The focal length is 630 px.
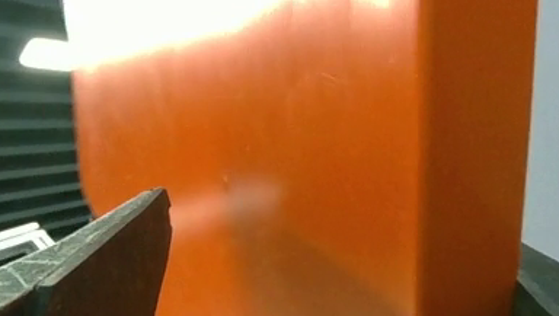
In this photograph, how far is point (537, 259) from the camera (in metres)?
0.097

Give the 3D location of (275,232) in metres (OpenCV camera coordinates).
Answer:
(-0.001, 0.015, 0.134)

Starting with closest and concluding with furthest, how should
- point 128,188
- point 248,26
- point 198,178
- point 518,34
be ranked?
point 518,34
point 248,26
point 198,178
point 128,188

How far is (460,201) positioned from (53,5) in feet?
9.133

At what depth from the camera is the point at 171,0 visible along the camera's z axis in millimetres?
181

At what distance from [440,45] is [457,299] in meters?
0.037

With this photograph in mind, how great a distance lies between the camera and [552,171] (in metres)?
0.756

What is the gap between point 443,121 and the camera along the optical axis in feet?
0.281

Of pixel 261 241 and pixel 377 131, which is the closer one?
pixel 377 131

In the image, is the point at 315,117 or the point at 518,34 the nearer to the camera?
the point at 518,34

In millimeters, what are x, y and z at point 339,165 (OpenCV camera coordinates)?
(10, 1, 107)

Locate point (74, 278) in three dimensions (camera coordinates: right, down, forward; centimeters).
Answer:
(-3.0, 1.8, 9.8)

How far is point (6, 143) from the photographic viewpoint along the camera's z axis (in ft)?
9.964

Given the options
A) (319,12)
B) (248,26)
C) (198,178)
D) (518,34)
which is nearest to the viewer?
(518,34)

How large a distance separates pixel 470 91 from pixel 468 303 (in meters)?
0.031

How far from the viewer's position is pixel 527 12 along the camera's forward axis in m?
0.084

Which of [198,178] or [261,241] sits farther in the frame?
[198,178]

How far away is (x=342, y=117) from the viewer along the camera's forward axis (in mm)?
103

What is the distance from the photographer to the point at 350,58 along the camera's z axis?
99 mm

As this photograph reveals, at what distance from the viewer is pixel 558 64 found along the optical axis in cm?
73.6

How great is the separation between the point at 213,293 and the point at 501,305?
101 millimetres
